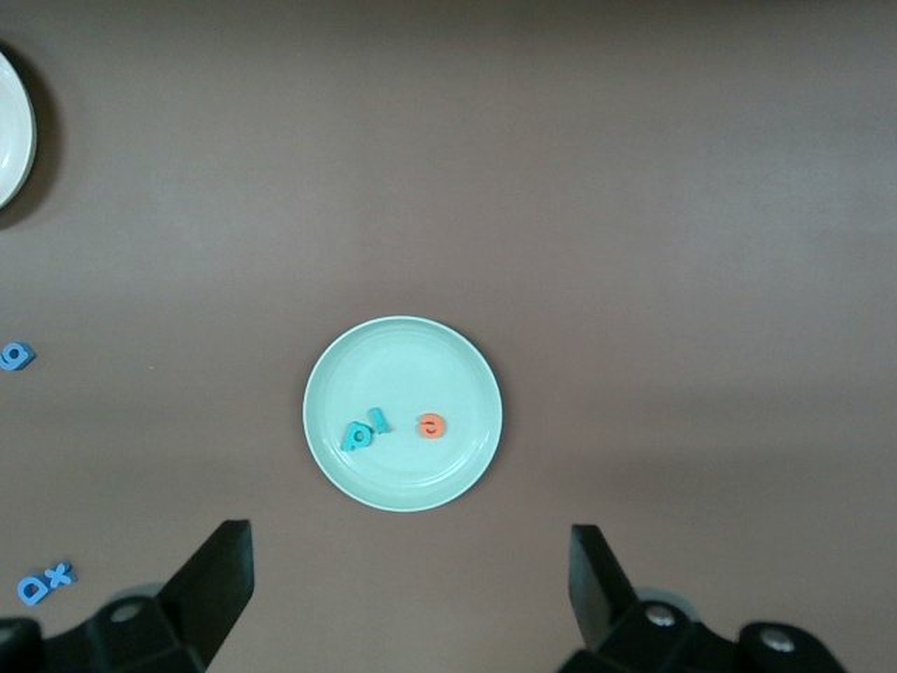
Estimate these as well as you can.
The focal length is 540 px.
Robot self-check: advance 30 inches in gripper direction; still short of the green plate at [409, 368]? No.
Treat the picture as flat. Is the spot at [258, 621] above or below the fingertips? Below.
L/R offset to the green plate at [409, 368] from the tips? 3 centimeters left.
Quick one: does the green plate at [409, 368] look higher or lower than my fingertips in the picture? Higher.
